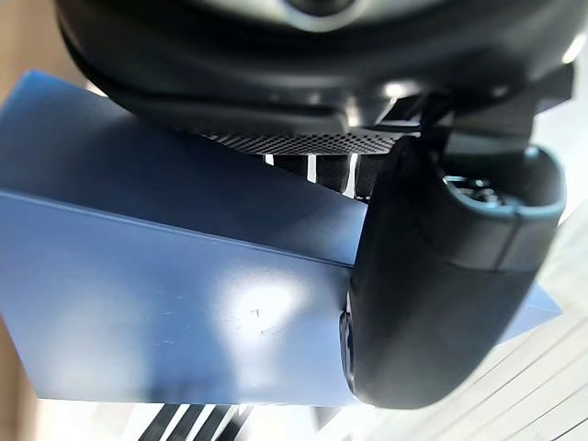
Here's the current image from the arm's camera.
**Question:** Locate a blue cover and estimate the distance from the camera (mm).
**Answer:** [165, 312], 87 mm

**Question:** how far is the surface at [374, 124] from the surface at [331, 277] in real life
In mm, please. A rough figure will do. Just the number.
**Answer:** 42

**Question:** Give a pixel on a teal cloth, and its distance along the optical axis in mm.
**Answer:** Not in frame

